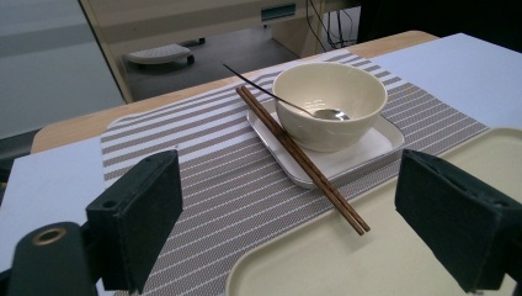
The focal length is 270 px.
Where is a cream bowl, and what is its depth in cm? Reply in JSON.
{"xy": [319, 85], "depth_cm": 33.5}
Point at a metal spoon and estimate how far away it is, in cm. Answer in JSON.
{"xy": [333, 114], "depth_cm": 33.4}
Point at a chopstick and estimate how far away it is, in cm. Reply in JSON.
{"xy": [337, 200], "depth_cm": 23.8}
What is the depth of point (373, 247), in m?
0.22
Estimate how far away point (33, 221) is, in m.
0.26
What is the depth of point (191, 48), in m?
1.98
